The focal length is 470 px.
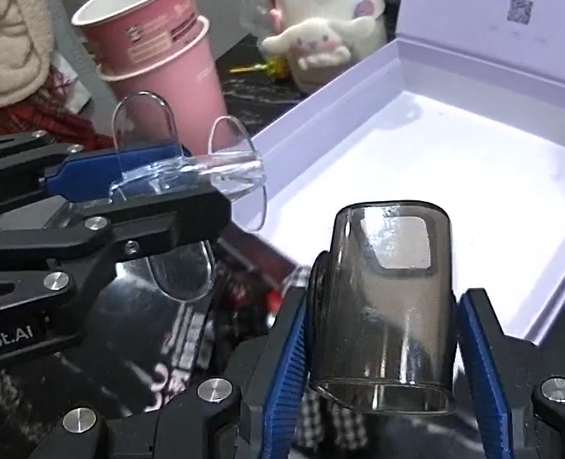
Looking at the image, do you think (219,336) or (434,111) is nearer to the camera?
(219,336)

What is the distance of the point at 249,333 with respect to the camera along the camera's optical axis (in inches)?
9.41

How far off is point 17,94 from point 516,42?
904 millimetres

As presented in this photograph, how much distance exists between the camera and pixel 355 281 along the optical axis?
0.320 ft

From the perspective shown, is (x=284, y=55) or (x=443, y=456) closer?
(x=443, y=456)

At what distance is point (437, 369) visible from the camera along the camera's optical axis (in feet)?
0.30

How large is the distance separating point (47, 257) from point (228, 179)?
73 mm

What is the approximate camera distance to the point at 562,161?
0.983 feet

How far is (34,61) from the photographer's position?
2.739 ft

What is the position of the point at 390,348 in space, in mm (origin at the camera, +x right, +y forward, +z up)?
(21, 91, -24)

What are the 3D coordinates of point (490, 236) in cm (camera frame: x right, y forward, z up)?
(13.3, 28.0, -0.6)

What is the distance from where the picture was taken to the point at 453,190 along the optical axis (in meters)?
0.31

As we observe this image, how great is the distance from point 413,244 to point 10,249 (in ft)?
0.35

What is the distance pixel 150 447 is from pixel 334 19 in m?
0.35

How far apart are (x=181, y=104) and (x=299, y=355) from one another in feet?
0.80

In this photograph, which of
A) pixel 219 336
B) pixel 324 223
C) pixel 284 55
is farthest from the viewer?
pixel 284 55

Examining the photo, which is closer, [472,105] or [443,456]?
[443,456]

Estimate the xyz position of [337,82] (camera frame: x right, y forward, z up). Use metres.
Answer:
(0.041, 0.352, 0.115)

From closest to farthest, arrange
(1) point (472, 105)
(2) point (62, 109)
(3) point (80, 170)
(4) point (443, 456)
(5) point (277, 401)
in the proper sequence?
(5) point (277, 401) < (3) point (80, 170) < (4) point (443, 456) < (1) point (472, 105) < (2) point (62, 109)

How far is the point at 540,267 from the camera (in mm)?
254

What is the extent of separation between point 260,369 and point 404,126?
32.6cm

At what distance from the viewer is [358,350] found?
0.303ft

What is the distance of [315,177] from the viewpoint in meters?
0.36
